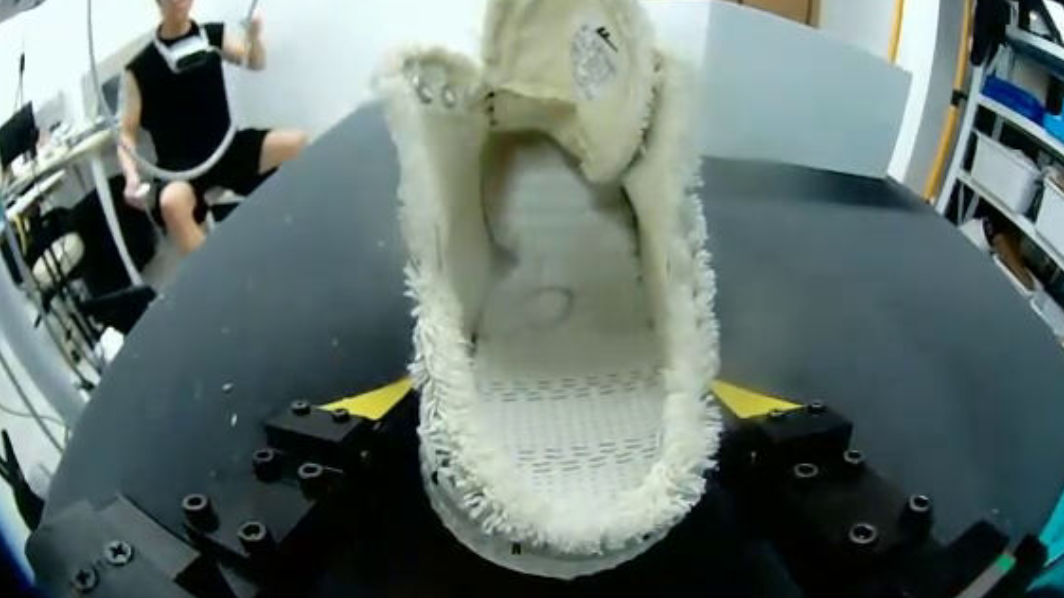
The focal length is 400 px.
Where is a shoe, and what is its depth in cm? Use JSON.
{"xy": [561, 273], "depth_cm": 13.8}
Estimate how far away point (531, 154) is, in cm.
16.4
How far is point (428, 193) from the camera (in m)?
0.096
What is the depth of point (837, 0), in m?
1.119
